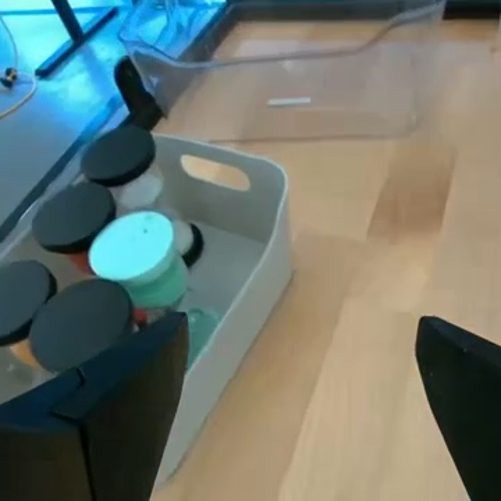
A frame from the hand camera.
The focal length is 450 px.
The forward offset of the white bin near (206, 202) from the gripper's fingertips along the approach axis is 9.2 in.
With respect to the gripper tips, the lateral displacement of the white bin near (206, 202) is 2.0 in left.
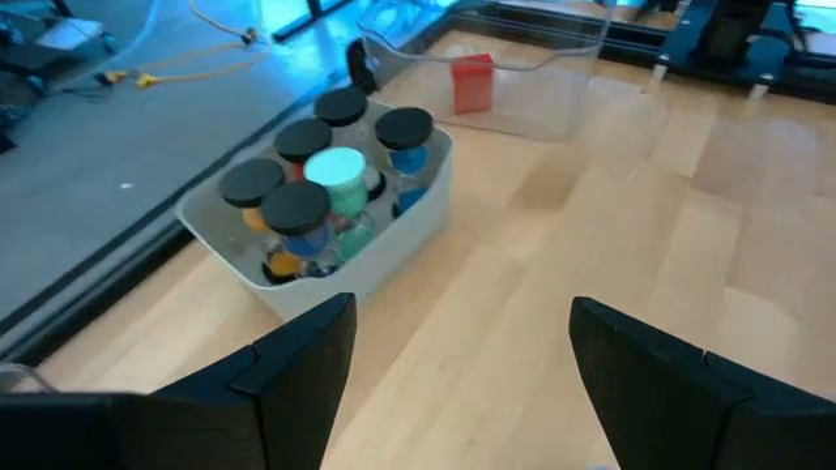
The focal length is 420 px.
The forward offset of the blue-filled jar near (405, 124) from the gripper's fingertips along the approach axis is 9.7 in.
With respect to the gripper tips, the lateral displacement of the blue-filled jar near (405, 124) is 0.9 in left.
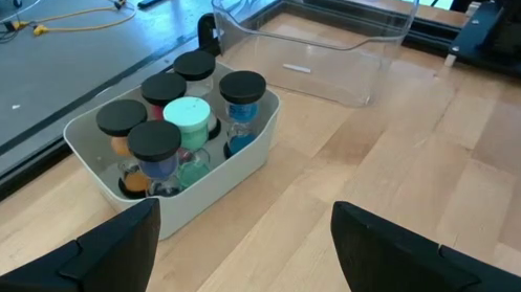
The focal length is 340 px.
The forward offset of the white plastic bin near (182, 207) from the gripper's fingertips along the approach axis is 7.4 in.
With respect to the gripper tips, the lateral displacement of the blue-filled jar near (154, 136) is 2.4 in left.
